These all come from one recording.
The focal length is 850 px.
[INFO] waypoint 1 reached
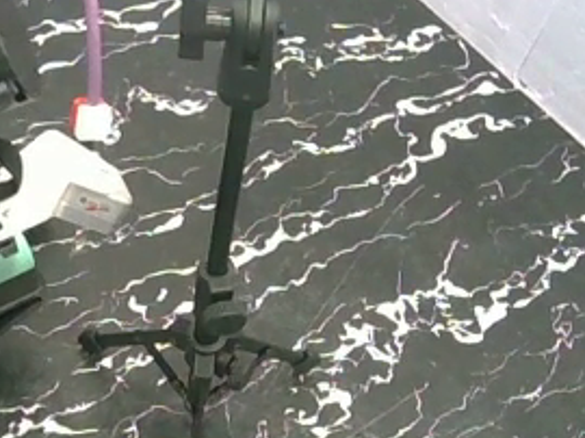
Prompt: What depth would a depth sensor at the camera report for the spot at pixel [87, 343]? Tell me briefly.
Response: About 21.8 inches from the camera.

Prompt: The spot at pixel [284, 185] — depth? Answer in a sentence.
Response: It's about 26.9 inches away.

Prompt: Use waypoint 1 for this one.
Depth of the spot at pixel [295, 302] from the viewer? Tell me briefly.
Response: Around 24.2 inches.

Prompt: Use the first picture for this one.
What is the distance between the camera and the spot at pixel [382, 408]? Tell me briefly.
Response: 22.5 inches from the camera.

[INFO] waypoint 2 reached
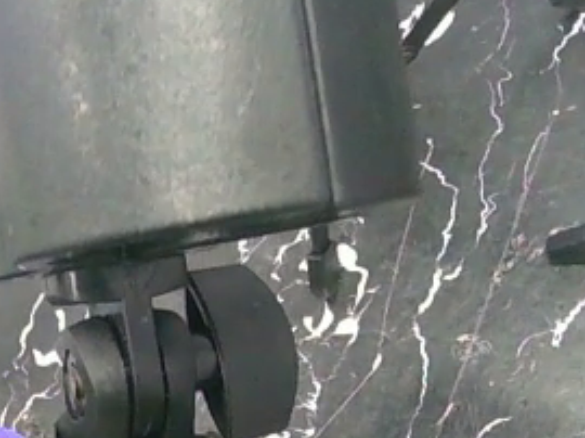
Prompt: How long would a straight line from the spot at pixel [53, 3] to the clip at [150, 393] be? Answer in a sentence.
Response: That's roughly 2.3 inches.

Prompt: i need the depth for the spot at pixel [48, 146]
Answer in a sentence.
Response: Its depth is about 4.1 inches.

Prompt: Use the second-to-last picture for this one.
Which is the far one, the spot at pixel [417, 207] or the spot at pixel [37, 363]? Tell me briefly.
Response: Probably the spot at pixel [417, 207].

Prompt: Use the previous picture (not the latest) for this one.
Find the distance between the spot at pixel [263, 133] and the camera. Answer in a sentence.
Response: The camera is 28.2 inches from the spot at pixel [263, 133].

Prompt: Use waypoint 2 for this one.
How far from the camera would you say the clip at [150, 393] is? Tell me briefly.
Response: 5.0 inches.

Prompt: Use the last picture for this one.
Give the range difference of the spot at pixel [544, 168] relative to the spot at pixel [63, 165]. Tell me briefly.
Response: 9.9 inches behind.

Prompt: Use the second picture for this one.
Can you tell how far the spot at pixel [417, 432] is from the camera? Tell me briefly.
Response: Approximately 13.0 inches.

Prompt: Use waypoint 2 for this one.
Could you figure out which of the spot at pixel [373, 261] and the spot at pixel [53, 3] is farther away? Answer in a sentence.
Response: The spot at pixel [373, 261] is the more distant one.

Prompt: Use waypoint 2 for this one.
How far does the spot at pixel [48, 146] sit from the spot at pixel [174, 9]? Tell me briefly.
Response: Approximately 0.9 inches.

